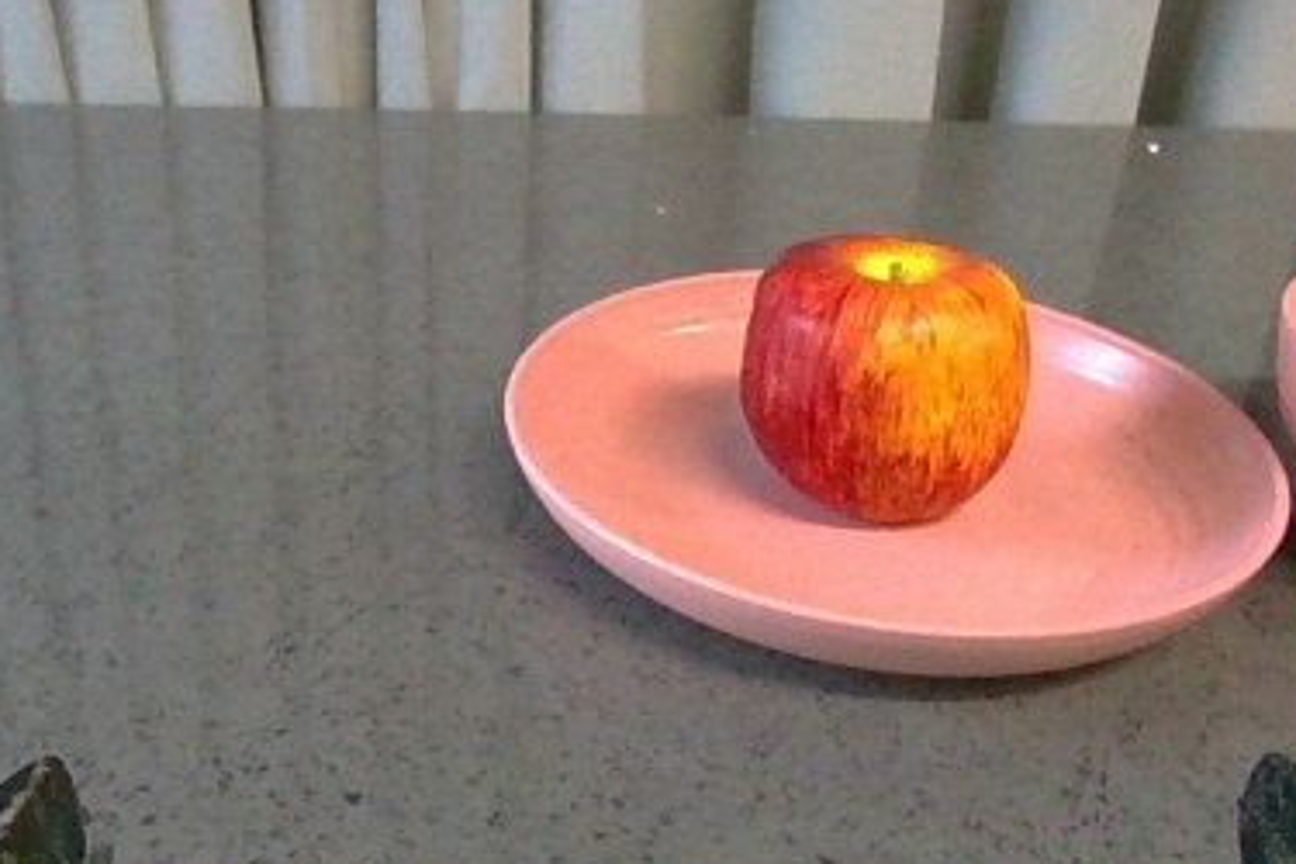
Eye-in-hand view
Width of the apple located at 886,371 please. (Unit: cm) 6.8 cm
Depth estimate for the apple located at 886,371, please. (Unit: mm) 316 mm
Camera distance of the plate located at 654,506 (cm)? 35.5 cm
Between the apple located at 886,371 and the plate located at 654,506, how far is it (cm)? 7.0 cm
